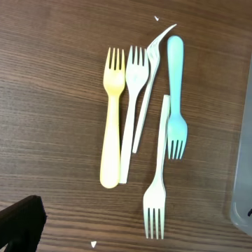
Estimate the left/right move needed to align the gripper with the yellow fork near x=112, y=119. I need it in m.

0.046 meters left

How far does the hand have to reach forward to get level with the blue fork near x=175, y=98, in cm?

20.2 centimeters

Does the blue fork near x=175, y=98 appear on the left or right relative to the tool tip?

Right

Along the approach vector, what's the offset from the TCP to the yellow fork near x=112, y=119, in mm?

167 millimeters

